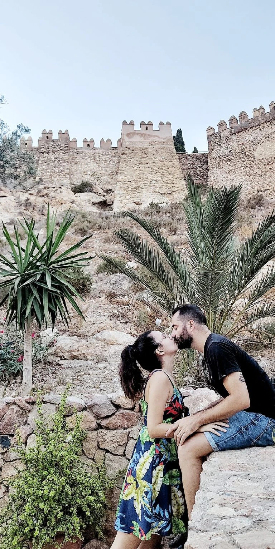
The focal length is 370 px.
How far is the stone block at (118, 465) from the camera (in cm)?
369.9
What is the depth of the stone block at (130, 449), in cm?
369.5
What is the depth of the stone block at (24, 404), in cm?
390.4
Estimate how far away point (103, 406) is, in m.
3.820
